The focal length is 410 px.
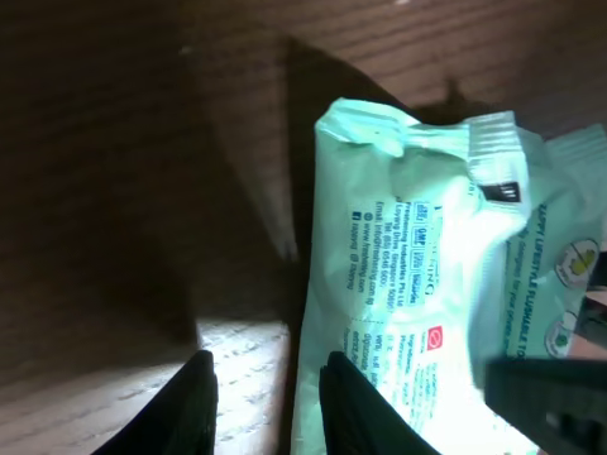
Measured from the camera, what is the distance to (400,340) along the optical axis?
3.53 inches

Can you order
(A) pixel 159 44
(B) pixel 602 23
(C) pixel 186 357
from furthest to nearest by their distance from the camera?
(B) pixel 602 23
(C) pixel 186 357
(A) pixel 159 44

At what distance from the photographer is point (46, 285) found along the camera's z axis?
8.1cm

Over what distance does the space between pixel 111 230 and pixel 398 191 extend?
0.06 meters

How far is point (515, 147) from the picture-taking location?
93 millimetres

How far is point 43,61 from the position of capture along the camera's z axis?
0.229ft

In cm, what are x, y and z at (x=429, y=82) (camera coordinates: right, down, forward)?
(3.0, -3.5, 10.3)

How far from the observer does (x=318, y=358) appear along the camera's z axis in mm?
95

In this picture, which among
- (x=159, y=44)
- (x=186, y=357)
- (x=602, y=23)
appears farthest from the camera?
(x=602, y=23)

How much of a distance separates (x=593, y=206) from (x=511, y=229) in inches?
0.90

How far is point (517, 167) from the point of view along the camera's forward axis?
93mm

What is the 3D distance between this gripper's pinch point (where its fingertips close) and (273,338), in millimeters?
14

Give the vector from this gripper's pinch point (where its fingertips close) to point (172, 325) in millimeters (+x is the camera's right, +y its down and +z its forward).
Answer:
(-21, -11, 0)

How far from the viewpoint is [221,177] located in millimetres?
89

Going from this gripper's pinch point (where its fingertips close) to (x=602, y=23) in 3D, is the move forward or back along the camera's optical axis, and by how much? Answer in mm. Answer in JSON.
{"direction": "forward", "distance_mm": 25}

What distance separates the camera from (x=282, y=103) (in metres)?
0.09

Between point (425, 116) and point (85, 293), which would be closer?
point (85, 293)

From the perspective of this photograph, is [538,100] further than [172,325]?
Yes

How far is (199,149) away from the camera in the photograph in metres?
0.09

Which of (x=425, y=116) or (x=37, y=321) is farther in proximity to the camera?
(x=425, y=116)

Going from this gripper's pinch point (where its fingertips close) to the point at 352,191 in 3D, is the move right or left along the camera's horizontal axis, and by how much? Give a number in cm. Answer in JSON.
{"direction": "right", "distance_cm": 1.9}

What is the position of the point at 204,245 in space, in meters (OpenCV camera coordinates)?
(-0.023, 0.004, 0.092)

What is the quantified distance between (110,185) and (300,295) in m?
0.05

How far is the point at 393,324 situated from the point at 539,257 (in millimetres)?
41

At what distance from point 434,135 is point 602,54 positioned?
70 mm

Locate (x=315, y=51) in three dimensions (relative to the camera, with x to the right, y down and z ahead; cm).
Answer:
(0.2, -3.8, 9.0)
